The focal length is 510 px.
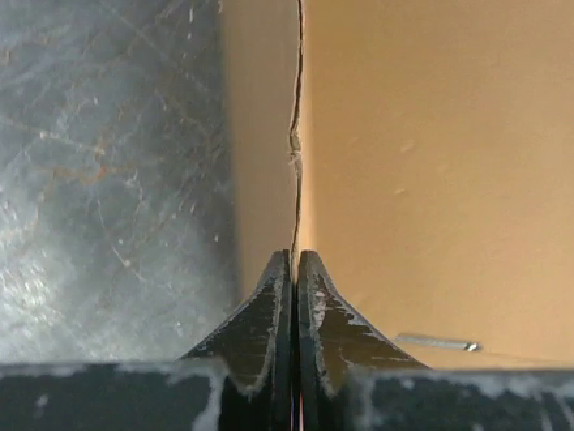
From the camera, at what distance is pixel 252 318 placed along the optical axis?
0.314 ft

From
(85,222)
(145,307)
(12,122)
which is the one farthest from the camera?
(145,307)

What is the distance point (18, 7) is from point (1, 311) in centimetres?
17.8

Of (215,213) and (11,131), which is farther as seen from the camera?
(215,213)

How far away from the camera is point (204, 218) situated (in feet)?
1.140

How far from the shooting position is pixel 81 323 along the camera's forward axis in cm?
32.9

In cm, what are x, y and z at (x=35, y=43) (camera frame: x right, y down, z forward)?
(-14.5, -9.9, 29.0)

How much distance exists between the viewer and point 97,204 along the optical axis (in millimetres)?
320

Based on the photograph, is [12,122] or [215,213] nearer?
[12,122]

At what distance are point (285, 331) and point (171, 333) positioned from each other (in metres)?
0.279

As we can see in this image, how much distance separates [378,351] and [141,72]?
0.923 ft

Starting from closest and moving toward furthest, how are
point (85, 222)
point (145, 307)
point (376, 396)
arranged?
point (376, 396), point (85, 222), point (145, 307)

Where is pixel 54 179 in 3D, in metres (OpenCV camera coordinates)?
(-0.140, -0.022, 0.308)

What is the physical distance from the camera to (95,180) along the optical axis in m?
0.317

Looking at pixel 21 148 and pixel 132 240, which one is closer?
pixel 21 148

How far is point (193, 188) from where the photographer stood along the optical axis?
0.341 meters

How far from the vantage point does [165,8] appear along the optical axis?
0.313 meters

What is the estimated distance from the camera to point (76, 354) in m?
0.332

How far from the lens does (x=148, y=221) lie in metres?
0.333

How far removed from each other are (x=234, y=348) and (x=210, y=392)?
0.154 ft

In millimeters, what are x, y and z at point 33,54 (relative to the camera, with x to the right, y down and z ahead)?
(-146, -93, 291)

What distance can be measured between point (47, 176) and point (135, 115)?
0.064 m

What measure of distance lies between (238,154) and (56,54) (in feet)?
0.414
